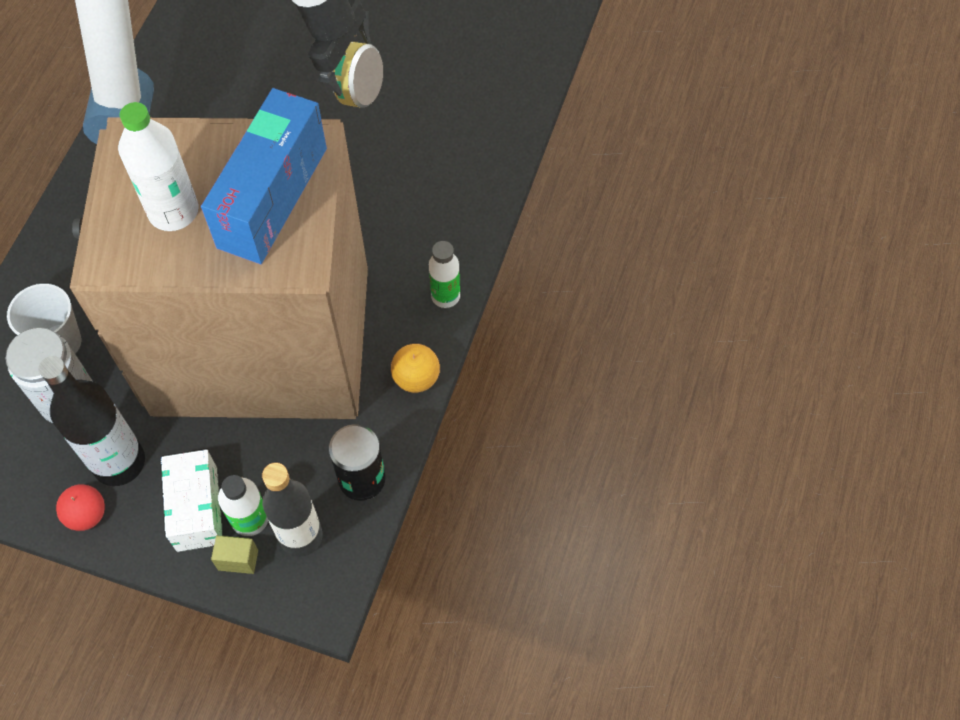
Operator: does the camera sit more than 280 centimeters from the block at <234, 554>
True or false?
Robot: false
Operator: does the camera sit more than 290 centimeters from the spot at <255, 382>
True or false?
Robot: false
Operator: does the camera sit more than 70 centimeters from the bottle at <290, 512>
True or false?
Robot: true
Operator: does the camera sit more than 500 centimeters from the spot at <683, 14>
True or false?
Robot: false
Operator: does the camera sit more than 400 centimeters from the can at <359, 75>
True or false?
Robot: false
